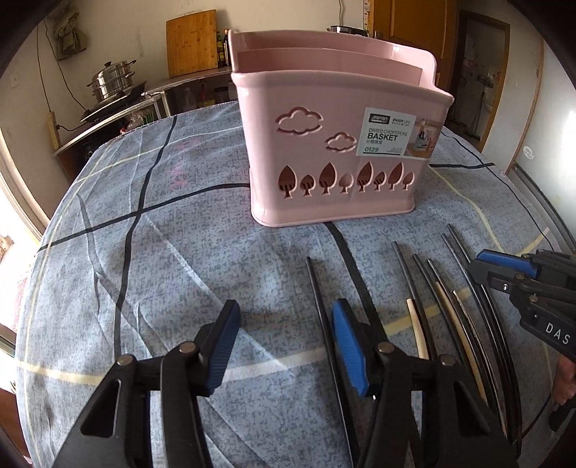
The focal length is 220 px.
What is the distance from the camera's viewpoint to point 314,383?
97 mm

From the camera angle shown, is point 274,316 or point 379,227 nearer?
point 274,316

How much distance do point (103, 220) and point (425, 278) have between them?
0.975 feet

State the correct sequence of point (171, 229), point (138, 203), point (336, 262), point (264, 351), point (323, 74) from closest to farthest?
point (323, 74) < point (264, 351) < point (336, 262) < point (171, 229) < point (138, 203)

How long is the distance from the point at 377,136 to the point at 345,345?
12.0cm

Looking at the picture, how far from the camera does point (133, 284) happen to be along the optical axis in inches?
5.19

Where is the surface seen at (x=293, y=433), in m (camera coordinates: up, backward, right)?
(-0.092, -0.081, 0.004)

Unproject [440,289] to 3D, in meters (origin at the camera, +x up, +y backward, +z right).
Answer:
(-0.029, -0.124, 0.107)

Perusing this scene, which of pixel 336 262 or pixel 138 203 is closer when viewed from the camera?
pixel 336 262

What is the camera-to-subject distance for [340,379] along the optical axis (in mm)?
98

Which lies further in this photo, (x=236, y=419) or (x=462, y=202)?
(x=462, y=202)

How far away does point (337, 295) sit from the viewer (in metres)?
0.13

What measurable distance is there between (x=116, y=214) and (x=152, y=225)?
0.06 m

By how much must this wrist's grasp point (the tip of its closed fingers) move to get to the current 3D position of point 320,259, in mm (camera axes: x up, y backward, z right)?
(27, -13, 23)

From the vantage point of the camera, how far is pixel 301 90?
0.09m

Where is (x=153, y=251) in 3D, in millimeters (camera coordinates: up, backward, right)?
(-3, -149, -101)

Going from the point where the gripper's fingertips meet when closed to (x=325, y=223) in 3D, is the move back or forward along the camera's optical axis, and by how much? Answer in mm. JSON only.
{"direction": "forward", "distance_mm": 32}

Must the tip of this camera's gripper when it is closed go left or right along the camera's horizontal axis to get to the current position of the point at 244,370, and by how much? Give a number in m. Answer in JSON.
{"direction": "left", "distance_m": 0.021}

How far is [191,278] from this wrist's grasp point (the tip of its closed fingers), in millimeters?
62

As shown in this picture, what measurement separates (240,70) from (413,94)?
105 millimetres

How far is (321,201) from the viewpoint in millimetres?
158

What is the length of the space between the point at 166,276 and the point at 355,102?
16.0cm

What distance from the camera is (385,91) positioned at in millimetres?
91

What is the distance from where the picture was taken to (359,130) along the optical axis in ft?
0.37

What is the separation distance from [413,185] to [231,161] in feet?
0.58

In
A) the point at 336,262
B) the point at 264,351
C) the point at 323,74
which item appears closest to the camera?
the point at 323,74

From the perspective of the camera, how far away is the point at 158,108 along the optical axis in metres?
0.76
